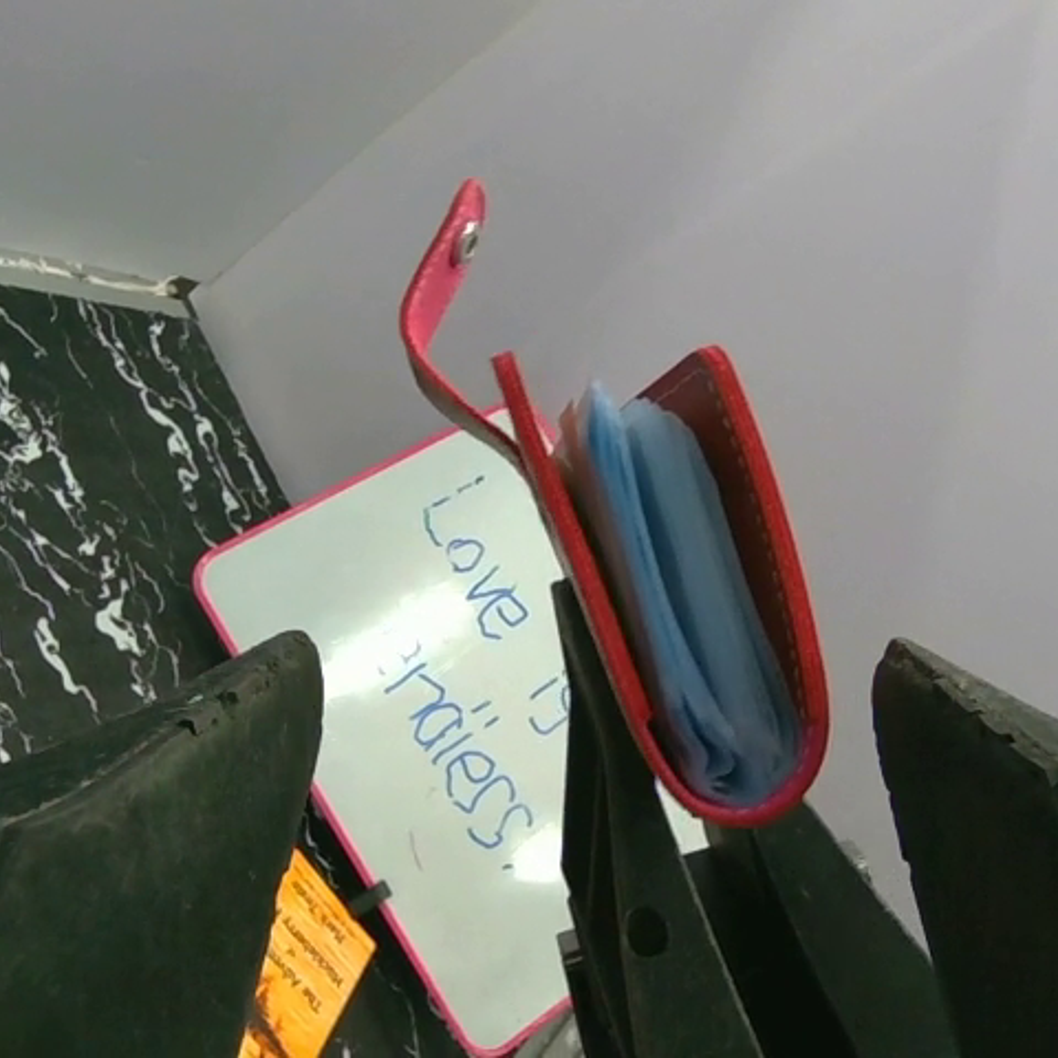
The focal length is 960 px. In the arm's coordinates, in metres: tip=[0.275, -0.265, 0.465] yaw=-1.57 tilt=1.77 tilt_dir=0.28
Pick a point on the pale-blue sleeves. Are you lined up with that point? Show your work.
Pale-blue sleeves: pixel (684, 580)
Going straight down, the gripper lands at: (593, 651)
Offset right in the picture ≈ -0.003 m
Offset up in the picture ≈ -0.001 m
Picture right, in the arm's axes = (cos(yaw), sin(yaw)) = (cos(-1.57), sin(-1.57)) = (0.001, -1.000)
Picture up, in the arm's axes = (-sin(yaw), cos(yaw)) = (1.000, 0.001)
Move = offset right × picture right + offset up × picture up = -0.003 × (0.001, -1.000) + (-0.001) × (1.000, 0.001) = (-0.001, 0.003) m
Goal = tip + move = (0.275, -0.265) + (-0.001, 0.003) = (0.274, -0.262) m
Distance to move = √((-0.001)² + 0.003²) = 0.003 m
Lined up (within 0.02 m)? 0.003 < 0.02, so yes
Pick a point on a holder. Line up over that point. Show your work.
Holder: pixel (765, 552)
Going straight down, the gripper lands at: (593, 651)
Offset right in the picture ≈ 0.000 m
Offset up in the picture ≈ -0.001 m
Picture right, in the arm's axes = (cos(yaw), sin(yaw)) = (cos(-1.57), sin(-1.57)) = (0.001, -1.000)
Picture up, in the arm's axes = (-sin(yaw), cos(yaw)) = (1.000, 0.001)
Move = offset right × picture right + offset up × picture up = 0.000 × (0.001, -1.000) + (-0.001) × (1.000, 0.001) = (-0.001, 0.000) m
Goal = tip + move = (0.275, -0.265) + (-0.001, 0.000) = (0.274, -0.265) m
Distance to move = √((-0.001)² + 0.000²) = 0.001 m
Lined up already (within 0.02 m)? 0.001 < 0.02, so yes
